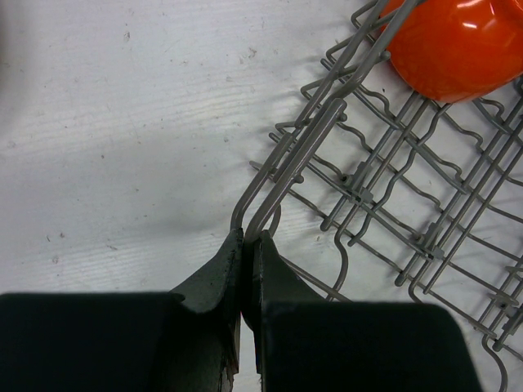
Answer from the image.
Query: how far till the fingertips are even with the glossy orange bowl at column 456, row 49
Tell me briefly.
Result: I'd say 10.1 cm.
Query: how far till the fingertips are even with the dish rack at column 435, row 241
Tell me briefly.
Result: I'd say 6.1 cm.
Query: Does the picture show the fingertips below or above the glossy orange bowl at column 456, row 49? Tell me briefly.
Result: The fingertips appear below the glossy orange bowl at column 456, row 49 in the picture.
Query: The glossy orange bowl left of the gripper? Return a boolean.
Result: false
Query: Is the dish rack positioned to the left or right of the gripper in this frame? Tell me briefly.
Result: Should be right.
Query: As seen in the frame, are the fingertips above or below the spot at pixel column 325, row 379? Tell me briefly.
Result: The fingertips appear above the spot at pixel column 325, row 379 in the frame.
